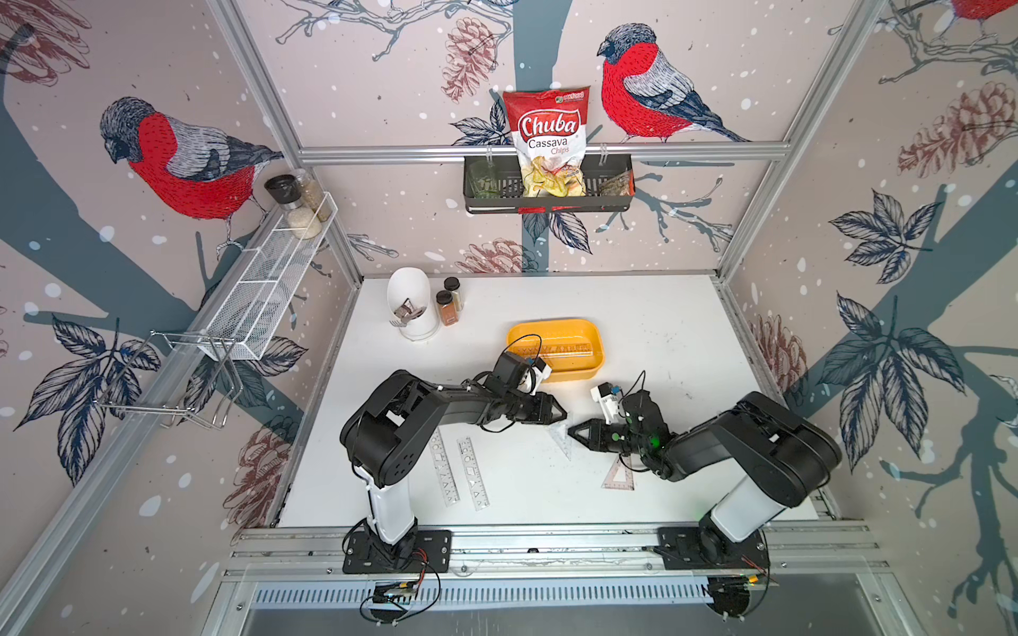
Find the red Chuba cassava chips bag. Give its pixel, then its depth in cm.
(549, 126), 81.7 cm
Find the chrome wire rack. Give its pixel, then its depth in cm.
(179, 376), 59.8 cm
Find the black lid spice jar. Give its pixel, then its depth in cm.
(285, 188), 78.6 cm
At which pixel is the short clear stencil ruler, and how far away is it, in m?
(475, 482), 0.837 m
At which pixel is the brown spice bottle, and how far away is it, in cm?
(449, 309), 105.8 cm
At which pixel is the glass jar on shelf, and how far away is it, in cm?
(312, 193), 86.3 cm
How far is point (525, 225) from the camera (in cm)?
115.7
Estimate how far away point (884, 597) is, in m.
0.70
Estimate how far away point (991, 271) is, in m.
0.56
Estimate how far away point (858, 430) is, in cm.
78.8
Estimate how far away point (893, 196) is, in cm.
69.7
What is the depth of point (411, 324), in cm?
100.1
